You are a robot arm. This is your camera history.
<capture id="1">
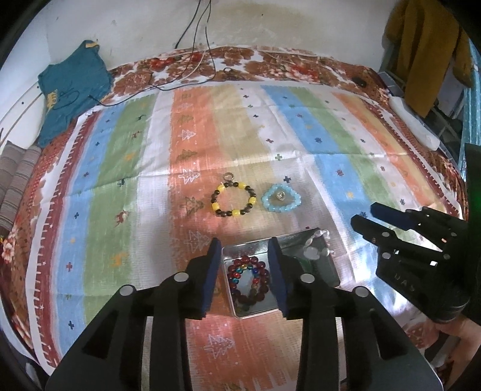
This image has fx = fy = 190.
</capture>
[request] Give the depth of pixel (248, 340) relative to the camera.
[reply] 19.9 centimeters
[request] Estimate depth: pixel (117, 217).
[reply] 28.4 centimeters
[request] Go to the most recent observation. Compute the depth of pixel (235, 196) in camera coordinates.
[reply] 33.6 centimeters
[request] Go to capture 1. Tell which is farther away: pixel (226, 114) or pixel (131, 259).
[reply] Pixel (226, 114)
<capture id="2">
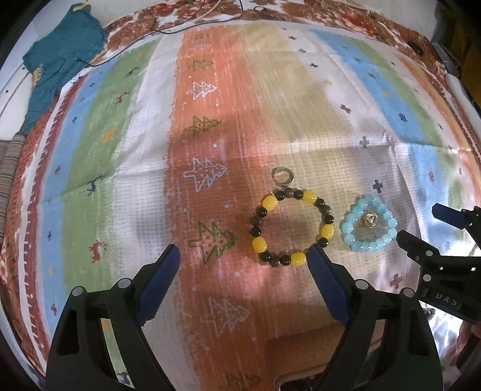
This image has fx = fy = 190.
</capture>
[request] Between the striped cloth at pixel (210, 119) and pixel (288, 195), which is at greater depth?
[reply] The striped cloth at pixel (210, 119)
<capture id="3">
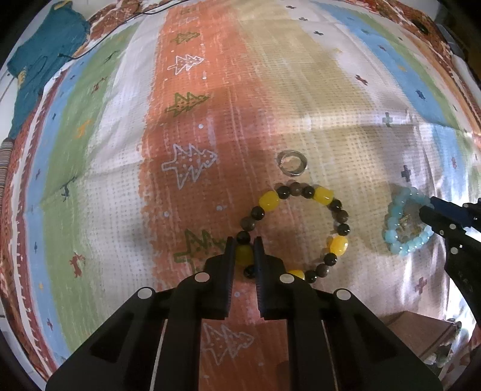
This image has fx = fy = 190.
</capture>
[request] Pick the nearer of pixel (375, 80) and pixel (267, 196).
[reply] Pixel (267, 196)
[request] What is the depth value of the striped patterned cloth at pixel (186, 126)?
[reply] 13.8 centimeters
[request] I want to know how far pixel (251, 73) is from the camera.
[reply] 15.2 centimeters
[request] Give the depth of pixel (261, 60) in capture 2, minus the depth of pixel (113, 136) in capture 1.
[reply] -16.1 centimeters
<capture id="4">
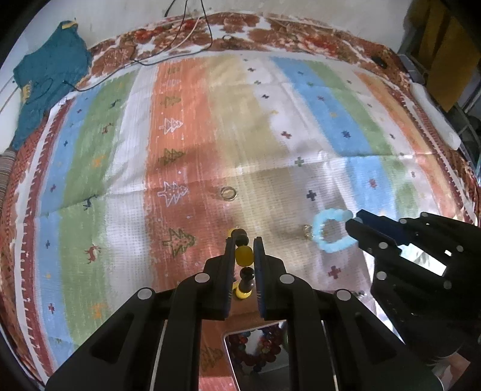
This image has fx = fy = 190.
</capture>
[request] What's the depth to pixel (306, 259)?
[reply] 22.1 centimeters
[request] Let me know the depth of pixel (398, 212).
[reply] 25.9 centimeters
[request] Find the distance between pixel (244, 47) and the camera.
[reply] 45.1 centimeters
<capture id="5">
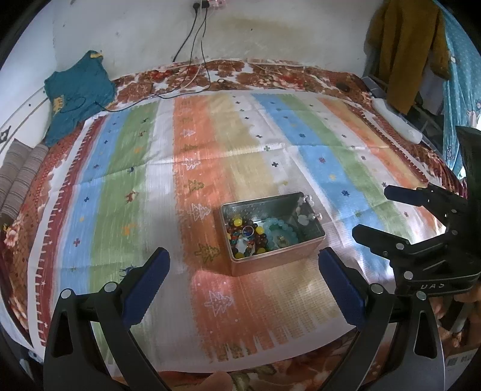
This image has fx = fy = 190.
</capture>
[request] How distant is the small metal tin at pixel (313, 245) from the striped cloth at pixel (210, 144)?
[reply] 34.5 centimeters
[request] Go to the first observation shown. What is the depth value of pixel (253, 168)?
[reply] 37.2 centimeters
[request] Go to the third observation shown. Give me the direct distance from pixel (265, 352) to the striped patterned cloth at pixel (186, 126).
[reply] 18.8 centimeters
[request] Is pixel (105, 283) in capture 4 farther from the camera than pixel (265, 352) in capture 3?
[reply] Yes
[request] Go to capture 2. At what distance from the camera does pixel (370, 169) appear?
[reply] 17.7 centimeters
